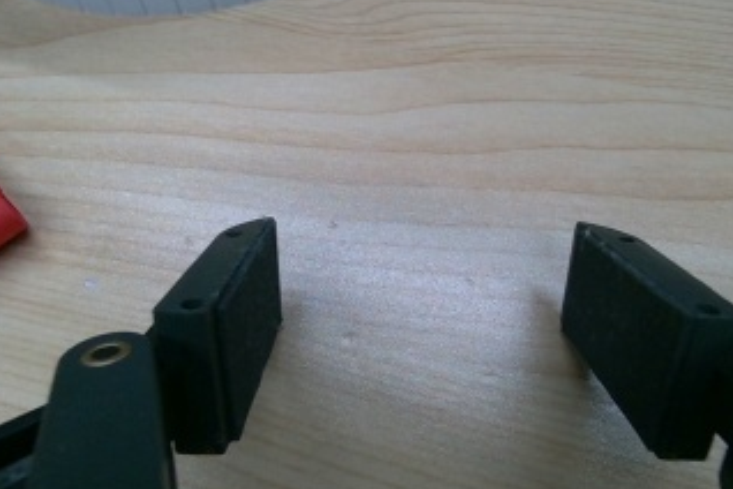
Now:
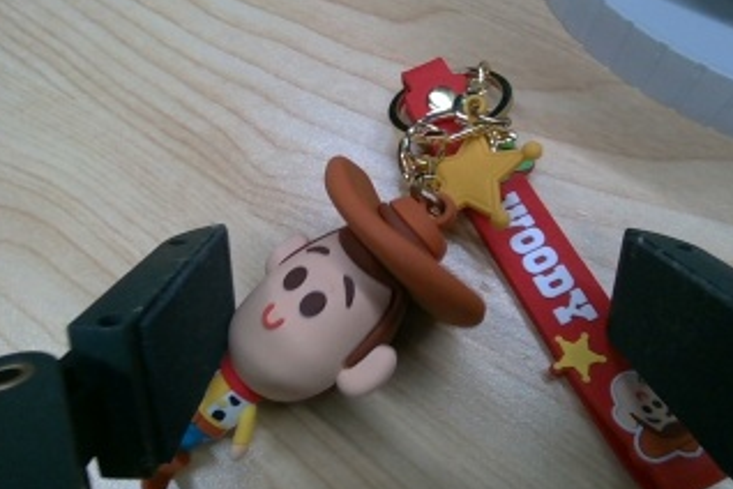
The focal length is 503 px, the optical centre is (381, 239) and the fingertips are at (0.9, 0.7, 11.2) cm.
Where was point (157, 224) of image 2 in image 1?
out of view
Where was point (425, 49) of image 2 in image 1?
out of view
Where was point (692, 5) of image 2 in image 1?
out of view
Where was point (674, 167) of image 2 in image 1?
[49, 46]
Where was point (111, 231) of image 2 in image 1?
out of view
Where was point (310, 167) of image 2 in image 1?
out of view
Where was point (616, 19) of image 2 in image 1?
out of view
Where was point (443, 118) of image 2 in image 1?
out of view
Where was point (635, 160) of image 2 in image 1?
[17, 49]
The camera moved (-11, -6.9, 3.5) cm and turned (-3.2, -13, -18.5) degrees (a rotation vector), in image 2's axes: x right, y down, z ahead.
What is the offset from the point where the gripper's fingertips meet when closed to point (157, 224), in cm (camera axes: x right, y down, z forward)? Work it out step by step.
Match in image 1: out of view, so can't triangulate
Depth ≈ 12.2 cm
Right of the camera = (x - centre x) * depth / focal length = (157 - 381) * 12.2 / 503 = -5.4 cm
Down from the camera = (y - centre y) * depth / focal length = (224 - 239) * 12.2 / 503 = -0.4 cm
From the fingertips = (right, down, depth) - fingertips = (-5.4, -0.4, 12.2) - (0.9, 0.7, 11.2) = (-6.3, -1.1, 1.0) cm
Would closing now pinch that exact spot? no
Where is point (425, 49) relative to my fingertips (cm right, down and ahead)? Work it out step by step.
Match in image 1: out of view, so can't triangulate
Depth ≈ 14.2 cm
Right of the camera = (x - centre x) * depth / focal length = (425 - 381) * 14.2 / 503 = 1.2 cm
Down from the camera = (y - centre y) * depth / focal length = (49 - 239) * 14.2 / 503 = -5.4 cm
From the fingertips = (right, down, depth) - fingertips = (1.2, -5.4, 14.2) - (0.9, 0.7, 11.2) = (0.3, -6.1, 3.0) cm
Would closing now pinch that exact spot? no
